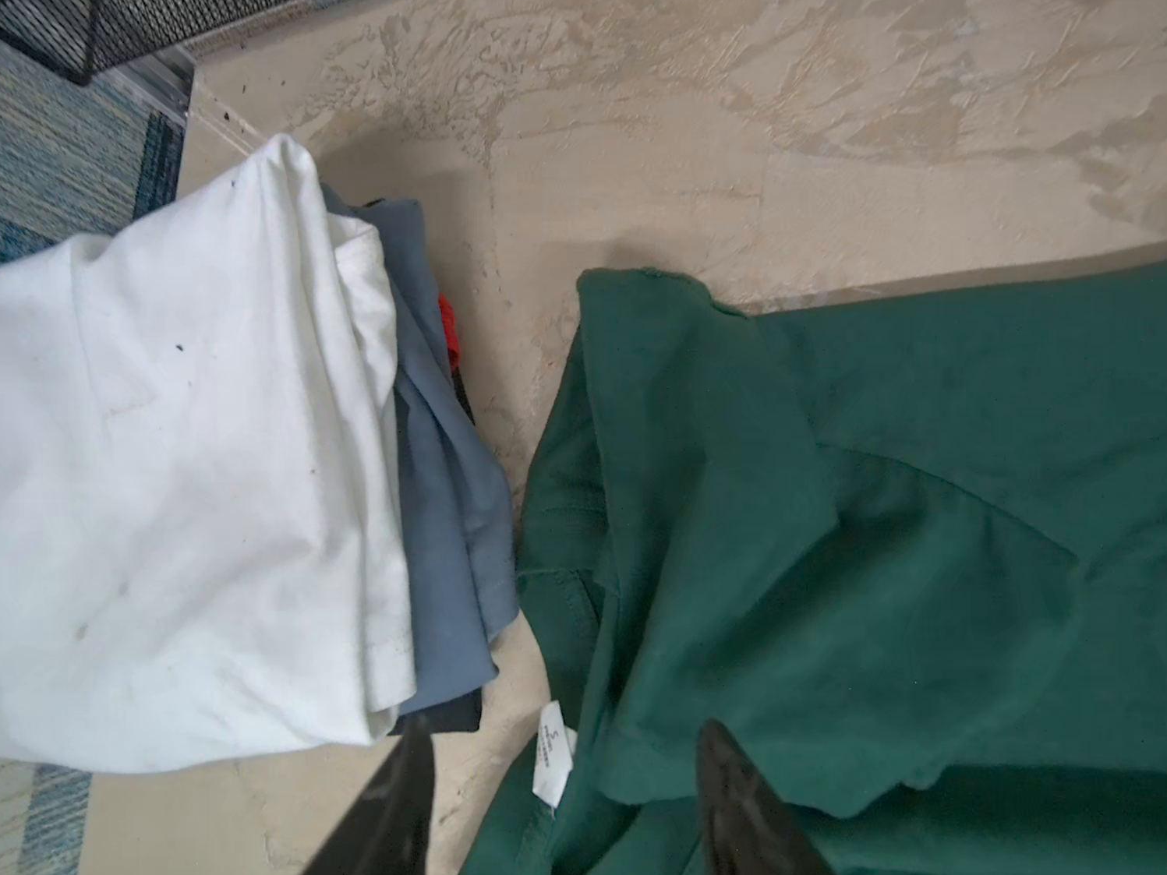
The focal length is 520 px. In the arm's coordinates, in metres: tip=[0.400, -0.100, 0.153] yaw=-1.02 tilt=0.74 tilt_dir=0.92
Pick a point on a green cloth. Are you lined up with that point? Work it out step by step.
Green cloth: at (947, 536)
Where the gripper would land if lowered straight down: (645, 660)
Gap right in the picture ≈ 0.105 m
Gap up in the picture ≈ 0.039 m
Picture right, in the arm's axes = (cos(yaw), sin(yaw)) = (cos(-1.02), sin(-1.02)) = (0.523, -0.852)
Picture up, in the arm's axes = (-sin(yaw), cos(yaw)) = (0.852, 0.523)
Move = gap right × picture right + gap up × picture up = 0.105 × (0.523, -0.852) + 0.039 × (0.852, 0.523) = (0.088, -0.069) m
Target = tip + move = (0.400, -0.100) + (0.088, -0.069) = (0.488, -0.169) m
Length of the move = √(0.088² + (-0.069)²) = 0.112 m
Lined up (within 0.02 m)? 0.112 ≥ 0.02, so no
